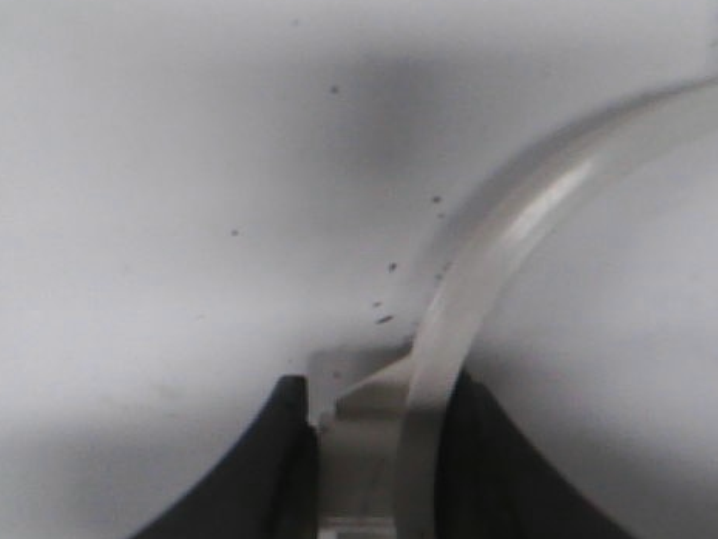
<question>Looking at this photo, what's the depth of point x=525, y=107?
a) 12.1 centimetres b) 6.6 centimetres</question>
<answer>a)</answer>
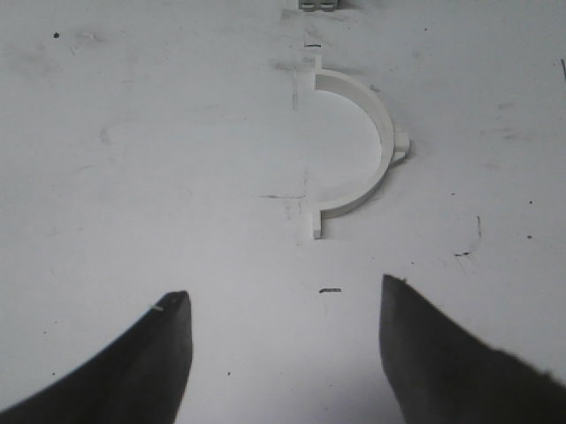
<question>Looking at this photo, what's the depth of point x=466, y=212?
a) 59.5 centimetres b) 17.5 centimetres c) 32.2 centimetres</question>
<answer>c)</answer>
